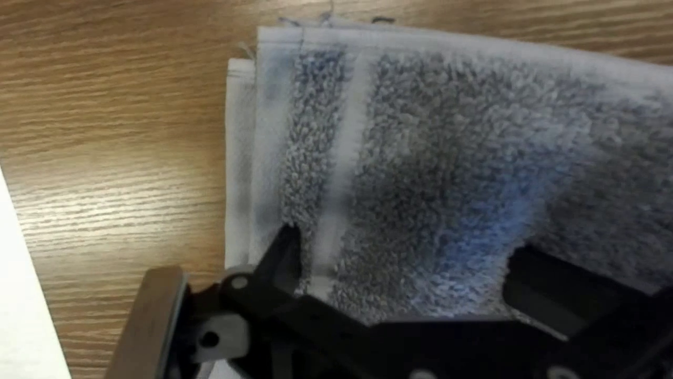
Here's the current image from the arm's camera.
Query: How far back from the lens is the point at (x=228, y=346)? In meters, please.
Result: 0.100 m.
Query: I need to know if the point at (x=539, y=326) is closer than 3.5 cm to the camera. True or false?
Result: False.
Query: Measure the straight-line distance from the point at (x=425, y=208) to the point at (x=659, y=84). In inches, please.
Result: 3.1 in.
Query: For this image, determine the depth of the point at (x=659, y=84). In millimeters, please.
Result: 116 mm.
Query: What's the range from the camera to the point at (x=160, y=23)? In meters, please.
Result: 0.155 m.
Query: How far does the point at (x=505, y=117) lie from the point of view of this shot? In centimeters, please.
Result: 12.6 cm.
